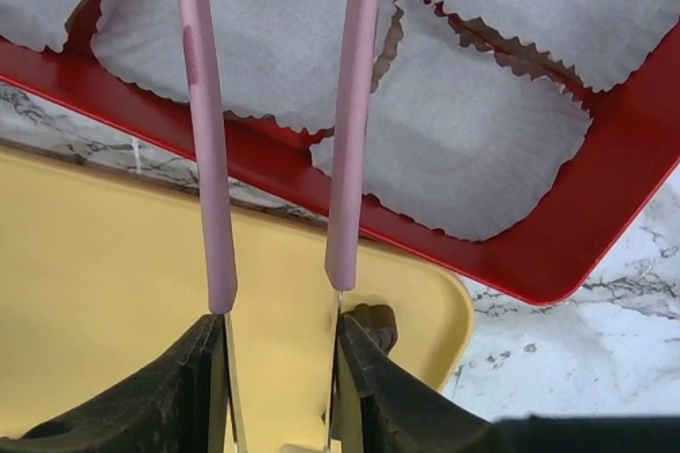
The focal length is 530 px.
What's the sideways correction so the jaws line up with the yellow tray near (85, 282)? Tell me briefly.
Approximately 8.6 cm left.

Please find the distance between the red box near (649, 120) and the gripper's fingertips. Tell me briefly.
Approximately 12.8 cm.

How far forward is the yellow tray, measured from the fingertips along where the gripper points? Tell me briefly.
5.7 cm or so.

